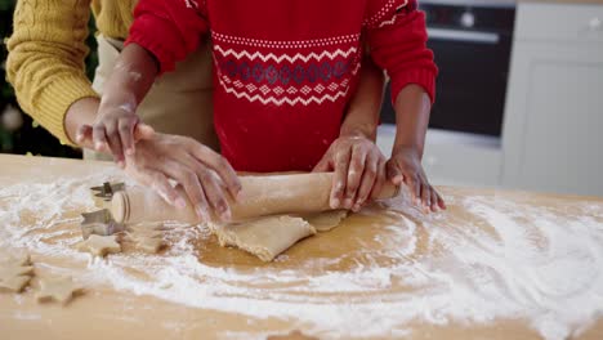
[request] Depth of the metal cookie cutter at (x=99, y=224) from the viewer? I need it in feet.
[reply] Roughly 4.3 ft.
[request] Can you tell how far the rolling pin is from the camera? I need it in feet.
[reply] Roughly 4.4 ft.
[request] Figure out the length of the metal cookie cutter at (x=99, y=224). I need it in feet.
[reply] Roughly 0.2 ft.
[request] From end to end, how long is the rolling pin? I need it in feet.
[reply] Roughly 1.3 ft.
